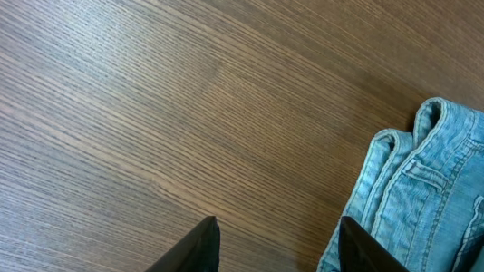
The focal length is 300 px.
How far past the fingertips, in the pointing direction, is the denim at (449,172) (meters)?
Approx. 0.12 m
Find the left/right offset of the denim at (449,172) relative to the tips of the gripper. Give it in meters.
0.13 m right
